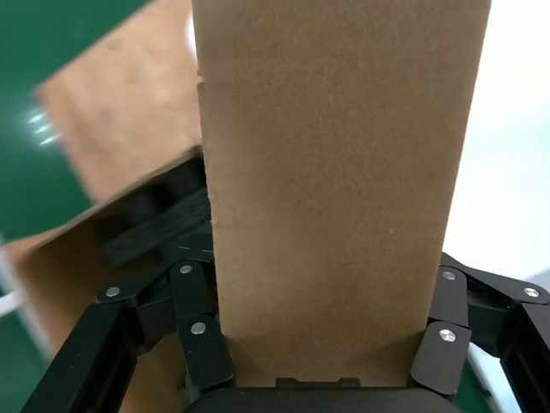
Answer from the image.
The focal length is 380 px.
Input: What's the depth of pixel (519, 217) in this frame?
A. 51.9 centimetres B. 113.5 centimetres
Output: A
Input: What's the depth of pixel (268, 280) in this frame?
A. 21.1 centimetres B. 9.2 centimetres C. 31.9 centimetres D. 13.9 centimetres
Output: B
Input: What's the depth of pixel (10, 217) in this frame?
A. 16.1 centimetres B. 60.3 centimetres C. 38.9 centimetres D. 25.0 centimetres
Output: B
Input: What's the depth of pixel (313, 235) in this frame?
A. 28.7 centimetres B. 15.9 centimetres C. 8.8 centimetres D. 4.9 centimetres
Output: C
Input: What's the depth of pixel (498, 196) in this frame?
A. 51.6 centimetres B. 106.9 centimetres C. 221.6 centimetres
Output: A
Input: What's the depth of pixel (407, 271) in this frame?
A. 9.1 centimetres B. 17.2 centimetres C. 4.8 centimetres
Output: A
